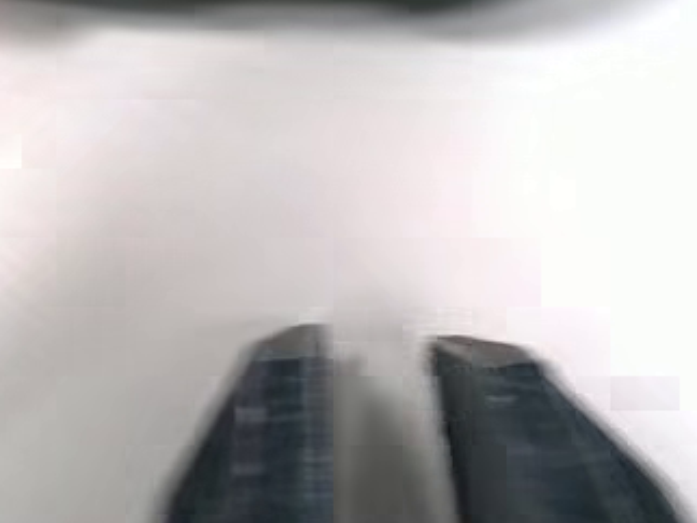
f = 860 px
Question: How far is the spot at (x=395, y=269) from where the picture was taken?
a) 24.3 cm
b) 12.1 cm
Answer: b) 12.1 cm

Question: How far away does the spot at (x=455, y=420) sit from the point where this was shot?
a) 0.9 cm
b) 4.1 cm
c) 2.0 cm
d) 8.4 cm
Answer: d) 8.4 cm

Question: Where along the depth axis is the spot at (x=371, y=342), counting from the camera?
a) 20.2 cm
b) 11.1 cm
Answer: b) 11.1 cm

Question: From the camera's point of view, is the spot at (x=48, y=46) more than 33 cm away?
a) Yes
b) No
Answer: b) No

Question: Along the viewing direction, how far away is the spot at (x=429, y=44)?
a) 15.3 cm
b) 28.6 cm
Answer: a) 15.3 cm

Question: In this image, is the spot at (x=297, y=446) over 10 cm away from the camera?
a) Yes
b) No
Answer: b) No

Question: Need depth of the spot at (x=100, y=7) from the camera.
a) 15.7 cm
b) 5.0 cm
c) 28.0 cm
d) 8.8 cm
Answer: a) 15.7 cm

